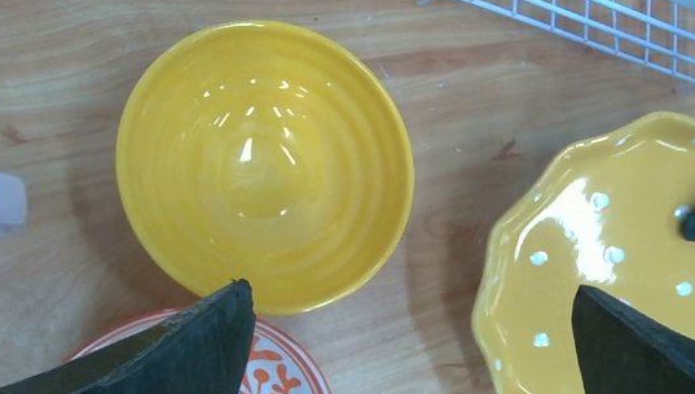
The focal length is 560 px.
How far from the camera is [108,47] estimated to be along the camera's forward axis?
0.900 feet

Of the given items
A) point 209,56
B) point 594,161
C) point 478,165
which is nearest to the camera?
point 209,56

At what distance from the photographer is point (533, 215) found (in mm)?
271

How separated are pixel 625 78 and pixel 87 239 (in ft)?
1.204

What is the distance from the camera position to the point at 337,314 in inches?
11.60

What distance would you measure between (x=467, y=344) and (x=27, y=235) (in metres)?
0.227

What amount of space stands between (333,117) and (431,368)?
15.0 cm

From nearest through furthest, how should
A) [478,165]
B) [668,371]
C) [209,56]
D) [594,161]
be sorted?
[668,371] → [209,56] → [594,161] → [478,165]

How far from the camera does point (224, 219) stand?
258 mm

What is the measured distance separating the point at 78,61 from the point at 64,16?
21 millimetres

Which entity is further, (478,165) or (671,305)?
(478,165)

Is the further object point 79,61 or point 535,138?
point 535,138

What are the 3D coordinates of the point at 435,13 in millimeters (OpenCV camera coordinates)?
(55, -112, 344)

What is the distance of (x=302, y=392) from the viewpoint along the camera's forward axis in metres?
0.235

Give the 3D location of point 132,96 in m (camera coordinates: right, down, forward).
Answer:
(-0.081, -0.038, 0.226)

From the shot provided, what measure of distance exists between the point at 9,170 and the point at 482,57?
0.259 m

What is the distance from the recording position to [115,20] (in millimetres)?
278

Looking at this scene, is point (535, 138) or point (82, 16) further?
point (535, 138)

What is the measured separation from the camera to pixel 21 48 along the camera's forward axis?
0.859 feet

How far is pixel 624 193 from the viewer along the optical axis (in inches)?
10.59

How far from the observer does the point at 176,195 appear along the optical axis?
243mm

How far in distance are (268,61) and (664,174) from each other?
200 millimetres

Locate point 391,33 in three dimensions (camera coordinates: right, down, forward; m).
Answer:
(0.027, -0.095, 0.331)
